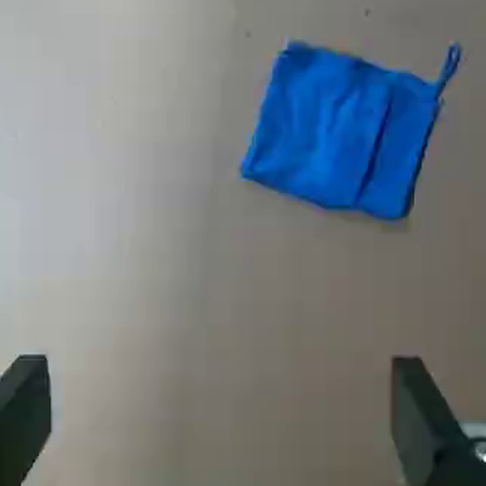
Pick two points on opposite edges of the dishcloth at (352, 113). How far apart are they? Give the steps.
True span: about 17.1 cm
Edge pixels: (267, 85), (427, 139)
Apparent span = sqrt((427 - 267)^2 + (139 - 85)^2) = 169 px
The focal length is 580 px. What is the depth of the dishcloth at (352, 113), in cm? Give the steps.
Distance from the camera = focal length * true span / apparent span = 580 * 17.1 / 169 = 58.7 cm
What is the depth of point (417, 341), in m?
0.612
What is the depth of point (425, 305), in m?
0.608
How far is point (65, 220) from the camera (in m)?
0.615
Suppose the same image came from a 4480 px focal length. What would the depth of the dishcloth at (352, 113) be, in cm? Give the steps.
Distance from the camera = focal length * true span / apparent span = 4480 * 17.1 / 169 = 453.3 cm
